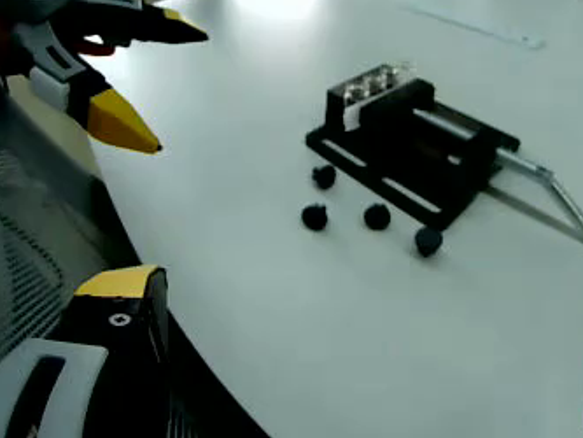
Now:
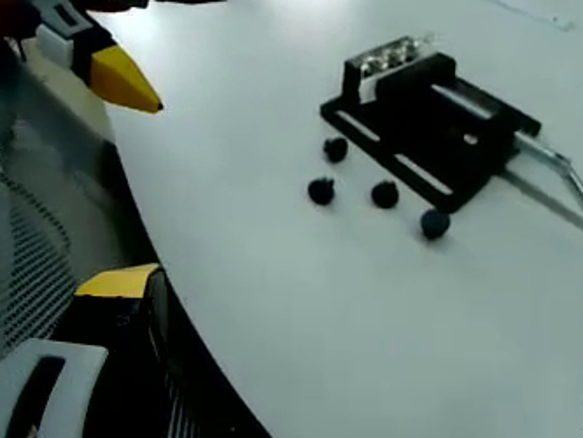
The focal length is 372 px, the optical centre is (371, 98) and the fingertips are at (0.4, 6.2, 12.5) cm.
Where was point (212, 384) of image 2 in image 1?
[211, 393]
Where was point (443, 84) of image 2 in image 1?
[424, 109]
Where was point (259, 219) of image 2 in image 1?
[255, 247]
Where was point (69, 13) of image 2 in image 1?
[61, 55]
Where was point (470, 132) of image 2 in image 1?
[453, 152]
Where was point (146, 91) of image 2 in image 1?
[143, 133]
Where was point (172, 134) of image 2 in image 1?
[161, 168]
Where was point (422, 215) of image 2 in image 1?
[415, 234]
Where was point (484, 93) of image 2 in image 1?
[463, 115]
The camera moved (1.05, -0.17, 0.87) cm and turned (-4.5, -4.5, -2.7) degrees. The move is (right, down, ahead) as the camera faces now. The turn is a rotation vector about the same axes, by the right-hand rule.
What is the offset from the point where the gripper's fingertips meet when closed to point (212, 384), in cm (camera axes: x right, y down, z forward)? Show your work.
In image 1: (211, 393)
Lens distortion: too large to triangulate
Depth: about 14.0 cm
Right of the camera: about -8.4 cm
Down from the camera: about 15.1 cm
From the fingertips = (right, down, depth) - fingertips = (-8.4, 15.1, 14.0) - (0.4, 6.2, 12.5) = (-8.8, 8.9, 1.5) cm
If I closed now, would that point be between the fingertips? no
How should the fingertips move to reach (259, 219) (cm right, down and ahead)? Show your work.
In image 1: (255, 247)
Lens distortion: too large to triangulate
Depth: about 23.2 cm
Right of the camera: about -7.4 cm
Down from the camera: about 8.1 cm
From the fingertips = (right, down, depth) - fingertips = (-7.4, 8.1, 23.2) - (0.4, 6.2, 12.5) = (-7.8, 1.9, 10.7) cm
If I closed now, would that point be between the fingertips? no
